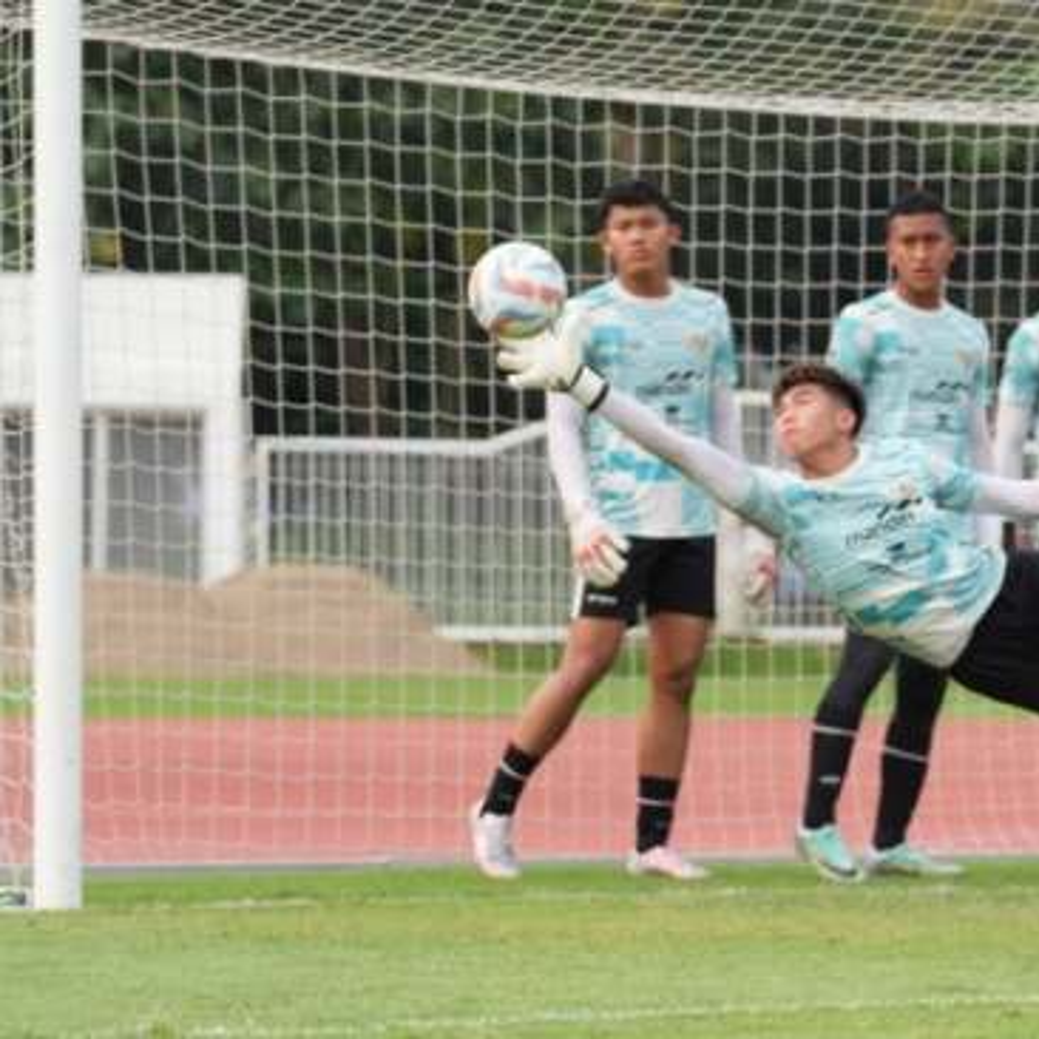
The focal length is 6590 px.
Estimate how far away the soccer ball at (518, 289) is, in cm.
1662.5
